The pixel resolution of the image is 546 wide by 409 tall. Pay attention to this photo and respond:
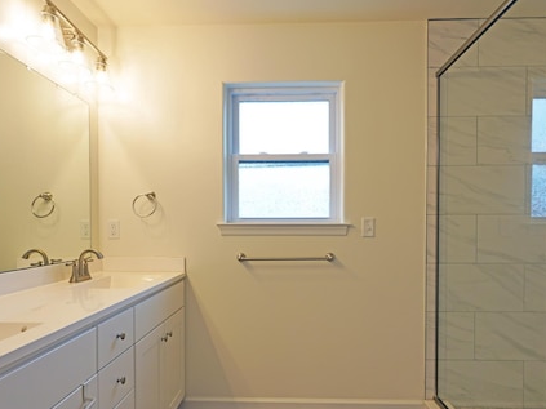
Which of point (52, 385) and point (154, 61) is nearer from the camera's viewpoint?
point (52, 385)

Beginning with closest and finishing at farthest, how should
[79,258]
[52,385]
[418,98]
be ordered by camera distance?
[52,385] → [79,258] → [418,98]

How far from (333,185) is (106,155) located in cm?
139

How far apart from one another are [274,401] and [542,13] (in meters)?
2.35

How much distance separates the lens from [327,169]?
2.26 metres

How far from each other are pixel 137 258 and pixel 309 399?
1329 mm

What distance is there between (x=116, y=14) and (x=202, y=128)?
2.54ft

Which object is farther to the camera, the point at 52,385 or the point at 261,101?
the point at 261,101

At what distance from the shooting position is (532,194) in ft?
5.86

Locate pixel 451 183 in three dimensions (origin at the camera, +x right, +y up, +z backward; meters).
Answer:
(1.03, 0.11, -2.09)

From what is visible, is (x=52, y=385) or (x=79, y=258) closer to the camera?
(x=52, y=385)

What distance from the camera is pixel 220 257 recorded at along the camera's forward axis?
2143 millimetres

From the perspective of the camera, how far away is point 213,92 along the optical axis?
2.20 metres

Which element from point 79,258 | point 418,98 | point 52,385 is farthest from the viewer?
point 418,98

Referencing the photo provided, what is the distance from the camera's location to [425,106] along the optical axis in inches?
85.0

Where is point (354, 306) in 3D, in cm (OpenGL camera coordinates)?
(48, -61, -210)

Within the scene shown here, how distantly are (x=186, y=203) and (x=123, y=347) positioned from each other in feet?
3.32

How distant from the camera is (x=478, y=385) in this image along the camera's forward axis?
1923 millimetres

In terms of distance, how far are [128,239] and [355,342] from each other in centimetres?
150

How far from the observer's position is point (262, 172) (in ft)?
7.51

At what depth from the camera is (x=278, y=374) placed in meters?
2.09

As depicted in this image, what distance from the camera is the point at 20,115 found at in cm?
161

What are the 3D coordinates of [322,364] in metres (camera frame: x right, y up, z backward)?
(0.29, -0.96, -2.09)
